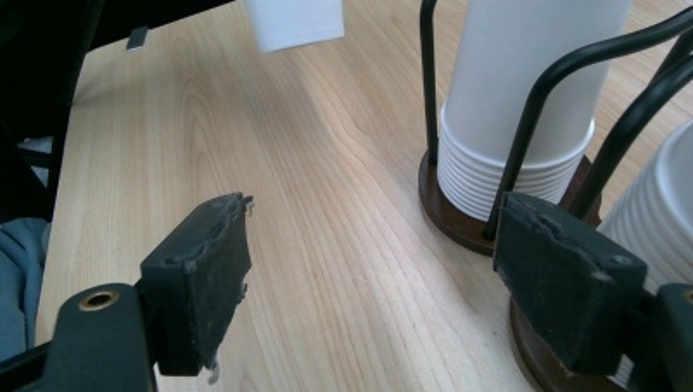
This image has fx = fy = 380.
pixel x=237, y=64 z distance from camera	15.1 inches
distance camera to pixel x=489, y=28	5.8 inches
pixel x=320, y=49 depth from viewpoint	14.9 inches
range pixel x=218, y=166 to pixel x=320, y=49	6.6 inches
